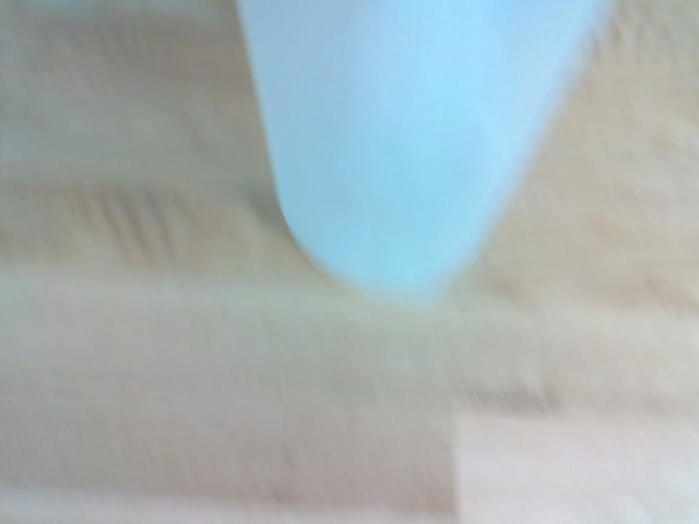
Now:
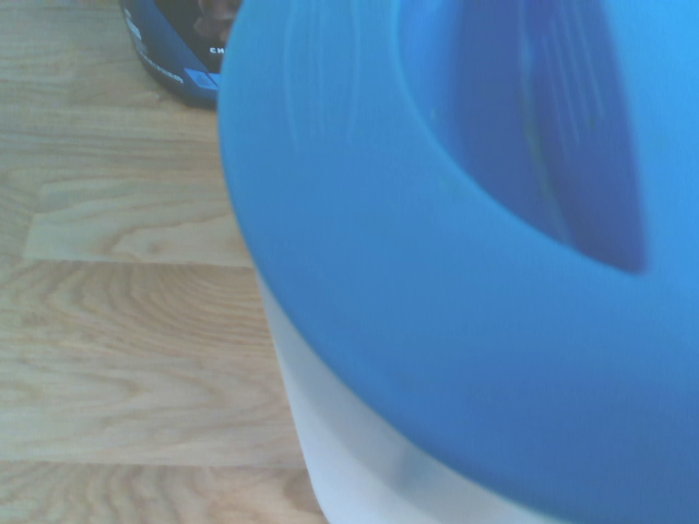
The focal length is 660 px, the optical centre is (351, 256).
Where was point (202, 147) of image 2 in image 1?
out of view
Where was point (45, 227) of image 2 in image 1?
[60, 24]
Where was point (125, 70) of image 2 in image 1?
out of view
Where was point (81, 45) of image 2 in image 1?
out of view
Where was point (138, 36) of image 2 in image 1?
out of view
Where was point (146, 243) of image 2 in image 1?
[149, 41]
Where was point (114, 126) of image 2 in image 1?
out of view
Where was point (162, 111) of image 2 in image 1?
out of view
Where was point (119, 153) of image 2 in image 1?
out of view
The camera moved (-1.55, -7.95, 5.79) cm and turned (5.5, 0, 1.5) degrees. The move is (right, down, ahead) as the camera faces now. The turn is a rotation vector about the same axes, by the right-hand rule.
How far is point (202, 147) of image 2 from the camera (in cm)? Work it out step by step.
In image 1: out of view, so can't triangulate
Estimated depth ≈ 37.8 cm
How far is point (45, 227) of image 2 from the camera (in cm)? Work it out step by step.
In image 1: (60, 24)
Lens distortion: small
With the camera's turn undone = (60, 24) rotated by (-5.5, 0, -1.5) degrees = (63, 100)
Disparity in y = 100 - 227 = -127 px
Pixels from centre = 100 - 256 = -156 px
Depth = (focal length · move down - pixels from centre · move ahead) / disparity = (660 · (-7.95) - (-156) · 5.79) / (-127) = (-5247 - (-903.24)) / (-127) = -4343.76 / (-127) = 34.2 cm
